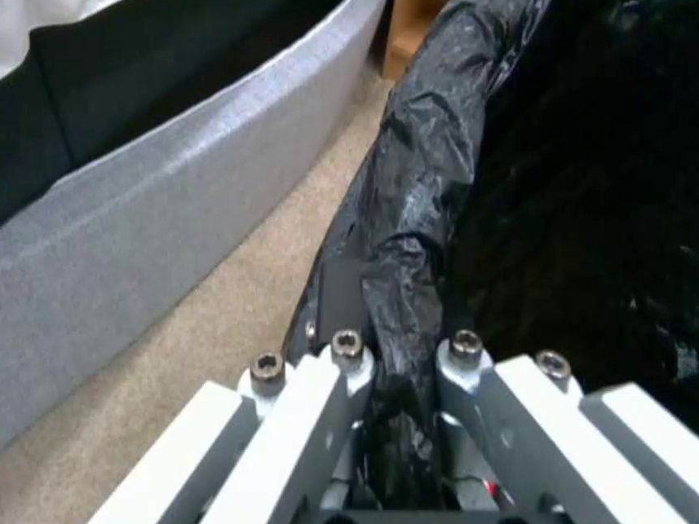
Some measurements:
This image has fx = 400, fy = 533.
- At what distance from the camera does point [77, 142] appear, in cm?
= 35.2
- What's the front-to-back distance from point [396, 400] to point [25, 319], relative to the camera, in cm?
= 25.8
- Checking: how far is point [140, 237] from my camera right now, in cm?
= 41.7
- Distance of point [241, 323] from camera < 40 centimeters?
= no
